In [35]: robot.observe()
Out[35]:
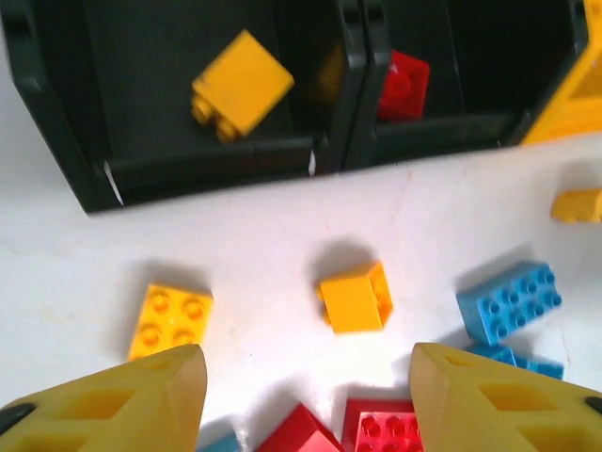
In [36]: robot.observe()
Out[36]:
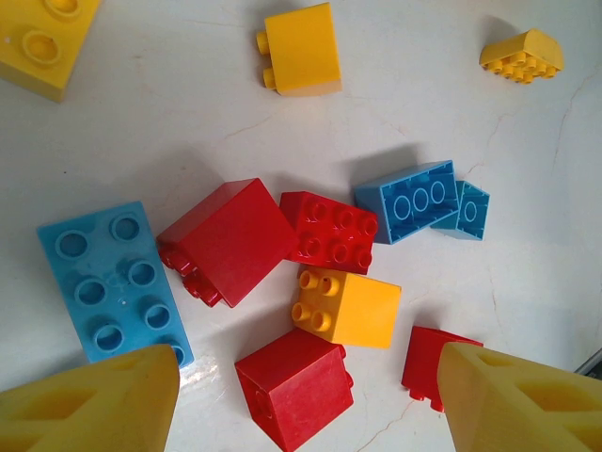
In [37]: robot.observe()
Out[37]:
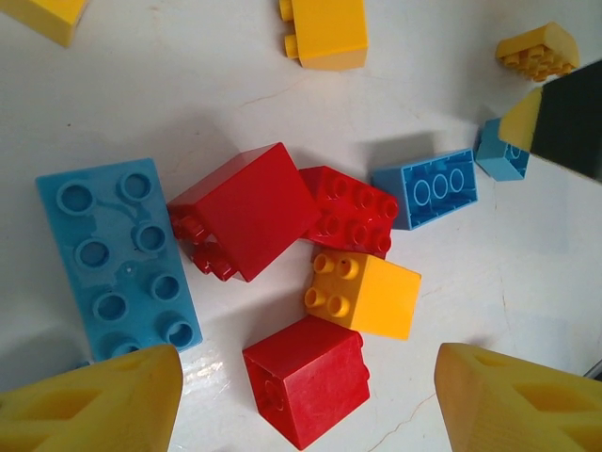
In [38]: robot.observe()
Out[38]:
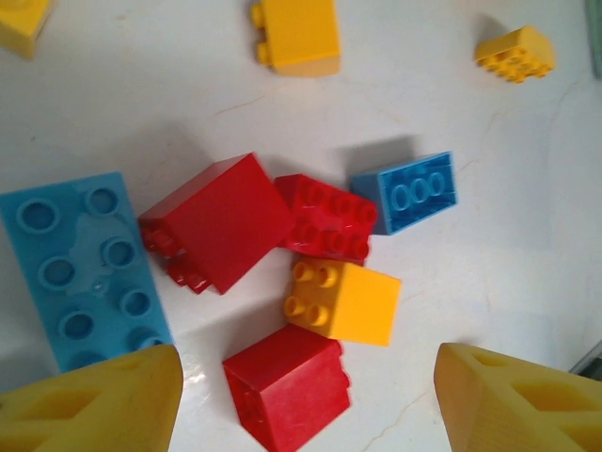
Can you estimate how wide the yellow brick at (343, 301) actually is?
3.1cm

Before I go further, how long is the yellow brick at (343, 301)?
5.0cm

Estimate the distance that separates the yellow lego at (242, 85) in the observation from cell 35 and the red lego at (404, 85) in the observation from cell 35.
9.4cm

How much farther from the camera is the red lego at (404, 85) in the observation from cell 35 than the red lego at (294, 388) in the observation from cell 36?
6.0cm

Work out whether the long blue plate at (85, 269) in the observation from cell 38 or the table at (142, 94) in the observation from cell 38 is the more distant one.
The table

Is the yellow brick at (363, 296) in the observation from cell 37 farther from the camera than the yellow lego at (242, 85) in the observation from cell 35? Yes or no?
No

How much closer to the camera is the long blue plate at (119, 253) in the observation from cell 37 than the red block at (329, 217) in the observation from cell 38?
5.4cm

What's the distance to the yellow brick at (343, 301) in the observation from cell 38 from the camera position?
15.1cm

